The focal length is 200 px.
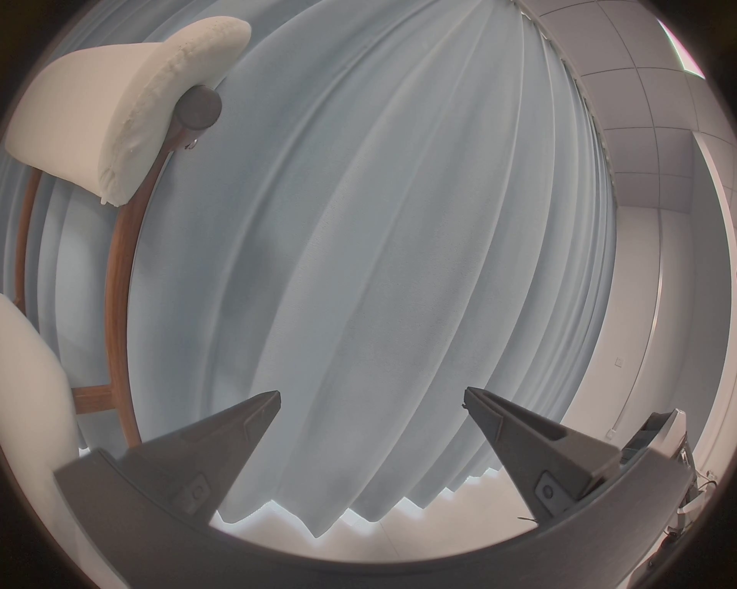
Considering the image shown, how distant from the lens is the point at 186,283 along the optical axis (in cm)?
18.1

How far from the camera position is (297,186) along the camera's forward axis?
209 mm

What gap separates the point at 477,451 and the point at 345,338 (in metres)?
0.68

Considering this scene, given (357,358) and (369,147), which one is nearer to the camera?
(369,147)

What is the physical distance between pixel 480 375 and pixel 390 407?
0.20m

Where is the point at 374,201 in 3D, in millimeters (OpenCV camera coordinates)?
(9, -114, 231)

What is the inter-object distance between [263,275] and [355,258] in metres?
0.11

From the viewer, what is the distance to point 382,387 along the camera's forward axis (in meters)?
0.27

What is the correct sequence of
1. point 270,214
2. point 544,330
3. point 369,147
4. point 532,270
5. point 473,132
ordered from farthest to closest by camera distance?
point 544,330 → point 532,270 → point 473,132 → point 270,214 → point 369,147

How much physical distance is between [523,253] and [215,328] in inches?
21.44

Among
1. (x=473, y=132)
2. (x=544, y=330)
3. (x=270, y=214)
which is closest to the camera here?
(x=270, y=214)

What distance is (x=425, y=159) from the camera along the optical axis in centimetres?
29.0

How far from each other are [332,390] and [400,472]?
291mm

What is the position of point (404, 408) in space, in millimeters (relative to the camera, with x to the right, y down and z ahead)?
(51, 161, 255)

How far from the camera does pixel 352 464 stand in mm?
266

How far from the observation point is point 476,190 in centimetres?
25.7

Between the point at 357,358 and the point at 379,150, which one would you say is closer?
the point at 379,150

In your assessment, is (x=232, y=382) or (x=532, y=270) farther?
(x=532, y=270)

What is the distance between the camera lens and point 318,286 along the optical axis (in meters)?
0.21

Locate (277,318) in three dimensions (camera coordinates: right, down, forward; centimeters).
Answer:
(-8.7, 2.3, 18.2)

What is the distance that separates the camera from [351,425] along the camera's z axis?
0.28m

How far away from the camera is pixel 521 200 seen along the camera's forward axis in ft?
1.11

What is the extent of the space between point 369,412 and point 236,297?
247mm
